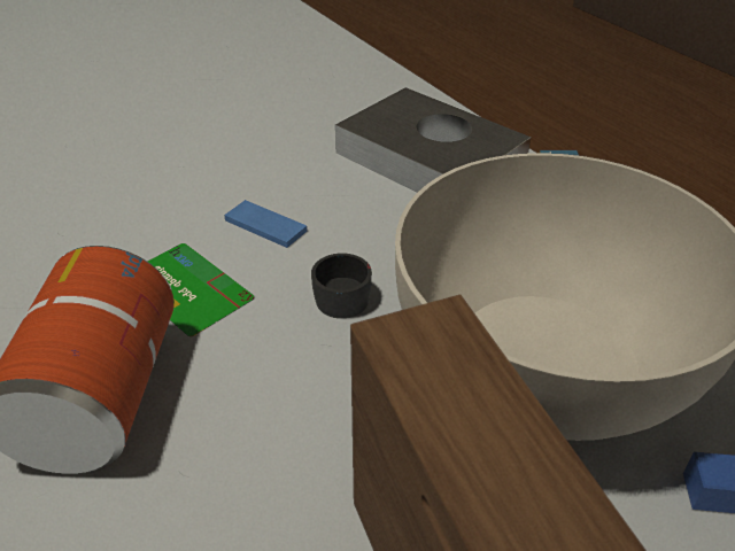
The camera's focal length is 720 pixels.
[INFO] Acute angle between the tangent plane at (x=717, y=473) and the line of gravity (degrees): 90 deg
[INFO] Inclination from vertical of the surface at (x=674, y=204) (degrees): 1 deg
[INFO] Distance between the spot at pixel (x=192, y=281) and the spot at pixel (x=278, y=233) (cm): 7.5cm
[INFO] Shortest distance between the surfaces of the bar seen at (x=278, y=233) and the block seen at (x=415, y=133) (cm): 9.7cm
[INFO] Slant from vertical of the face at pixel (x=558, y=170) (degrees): 2 deg
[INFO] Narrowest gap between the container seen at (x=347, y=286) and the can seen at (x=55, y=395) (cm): 8.8cm
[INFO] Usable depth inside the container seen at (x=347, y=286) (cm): 1.9cm
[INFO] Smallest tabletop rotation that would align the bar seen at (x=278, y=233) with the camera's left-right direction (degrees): 34 deg
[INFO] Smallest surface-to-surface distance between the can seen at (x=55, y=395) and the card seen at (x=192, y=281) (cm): 1.4cm
